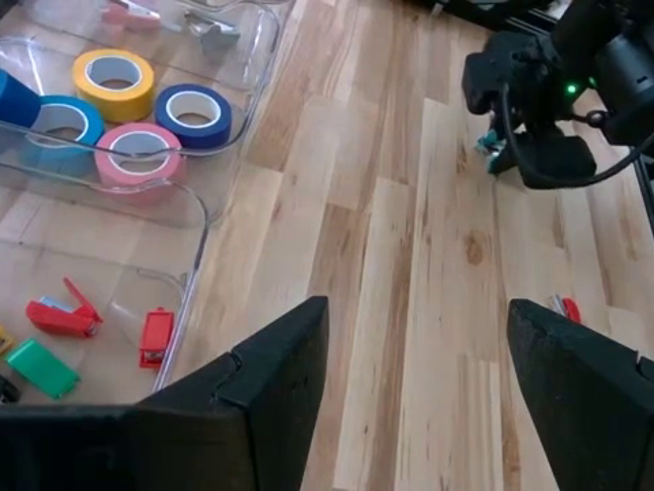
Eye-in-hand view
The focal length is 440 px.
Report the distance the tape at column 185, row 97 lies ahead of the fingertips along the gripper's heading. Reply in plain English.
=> Around 31.1cm forward.
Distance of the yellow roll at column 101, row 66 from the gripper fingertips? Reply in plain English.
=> I'd put it at 40.5cm.
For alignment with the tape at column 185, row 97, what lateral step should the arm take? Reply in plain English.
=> 18.4cm to the left.
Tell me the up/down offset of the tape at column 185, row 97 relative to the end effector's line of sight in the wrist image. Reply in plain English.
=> Moving 4.9cm up aligns it.
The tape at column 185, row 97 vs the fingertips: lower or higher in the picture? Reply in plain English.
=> The tape at column 185, row 97 is higher in the picture.
